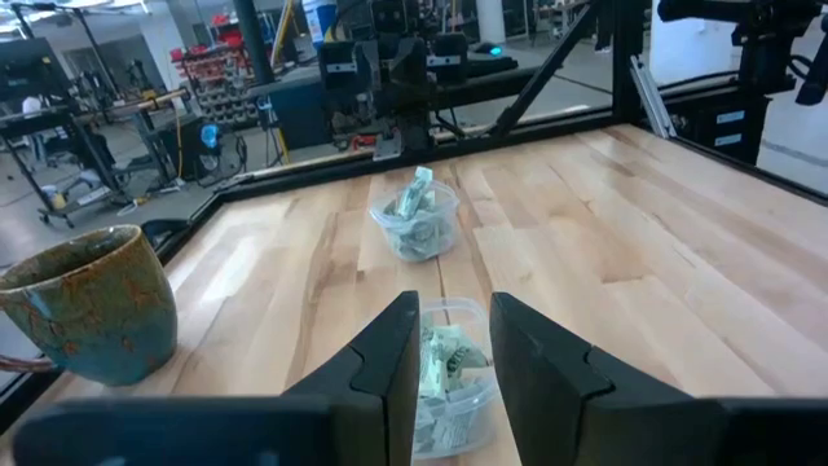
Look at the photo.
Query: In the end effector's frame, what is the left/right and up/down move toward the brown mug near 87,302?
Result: 24.7 cm left and 8.9 cm down
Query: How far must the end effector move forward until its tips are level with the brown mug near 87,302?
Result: 16.5 cm
